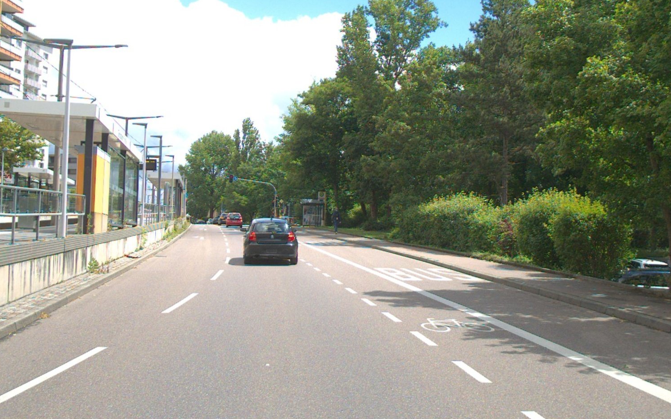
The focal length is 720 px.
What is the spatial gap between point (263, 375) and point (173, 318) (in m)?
4.13

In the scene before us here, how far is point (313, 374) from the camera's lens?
7068 millimetres

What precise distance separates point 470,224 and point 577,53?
45.7 ft

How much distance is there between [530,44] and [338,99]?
5303 cm

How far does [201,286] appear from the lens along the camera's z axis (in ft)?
51.7

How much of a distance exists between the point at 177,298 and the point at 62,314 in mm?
2645

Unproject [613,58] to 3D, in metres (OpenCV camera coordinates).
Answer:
(5.21, -2.70, 13.76)

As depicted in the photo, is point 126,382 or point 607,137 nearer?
point 126,382

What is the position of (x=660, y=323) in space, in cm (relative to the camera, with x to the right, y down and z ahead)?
(475, 159, 1075)

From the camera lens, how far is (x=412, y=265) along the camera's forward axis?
925 inches

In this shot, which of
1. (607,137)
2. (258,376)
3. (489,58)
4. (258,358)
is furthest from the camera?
(489,58)

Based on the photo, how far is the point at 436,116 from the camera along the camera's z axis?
4092 centimetres

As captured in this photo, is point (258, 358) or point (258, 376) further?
point (258, 358)

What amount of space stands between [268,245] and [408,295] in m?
8.23

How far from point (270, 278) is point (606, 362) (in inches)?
427

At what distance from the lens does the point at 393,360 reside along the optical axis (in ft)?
25.8

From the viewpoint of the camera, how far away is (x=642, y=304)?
1258cm

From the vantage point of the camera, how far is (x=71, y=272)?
1501 cm

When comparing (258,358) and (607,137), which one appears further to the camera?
(607,137)

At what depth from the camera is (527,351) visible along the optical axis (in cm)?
853

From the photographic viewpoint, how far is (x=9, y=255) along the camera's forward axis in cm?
1066

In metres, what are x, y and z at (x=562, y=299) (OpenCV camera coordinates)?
(4.43, 1.67, 14.23)

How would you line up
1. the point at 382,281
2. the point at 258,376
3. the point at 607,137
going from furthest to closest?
the point at 382,281 → the point at 607,137 → the point at 258,376
